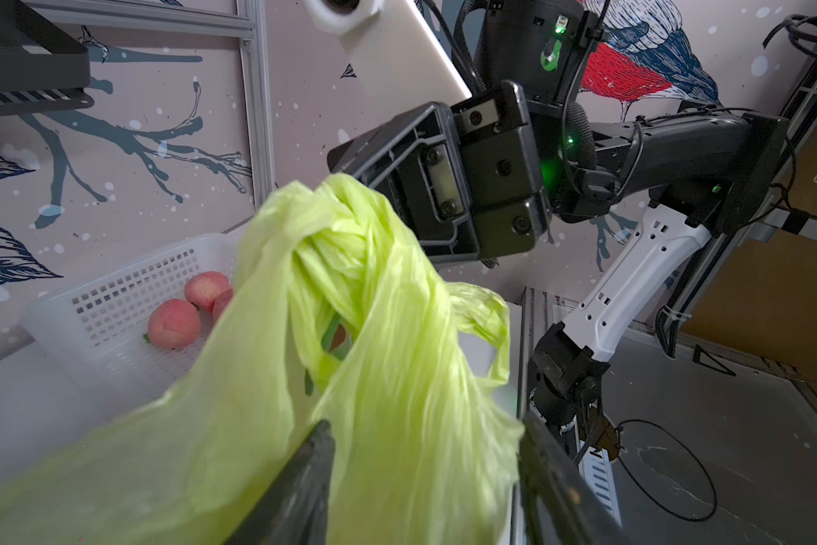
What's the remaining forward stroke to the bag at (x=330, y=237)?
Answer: 2.1 cm
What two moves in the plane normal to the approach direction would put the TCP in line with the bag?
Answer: left: 2.5 cm, then up: 4.7 cm
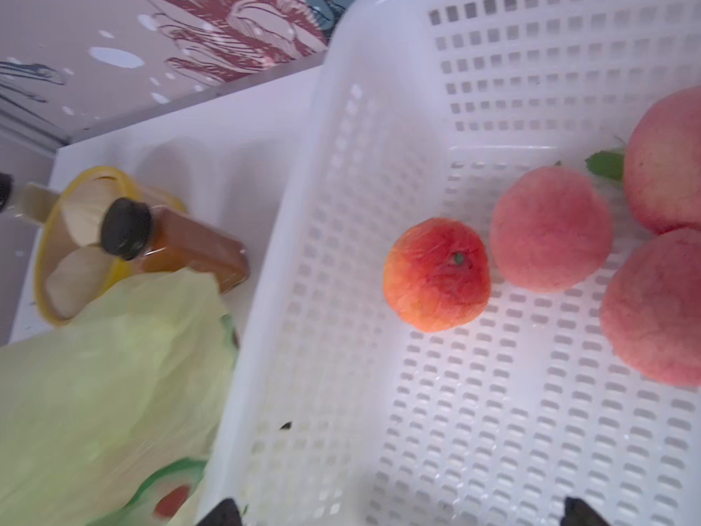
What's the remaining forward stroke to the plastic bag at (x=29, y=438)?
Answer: 4.1 cm
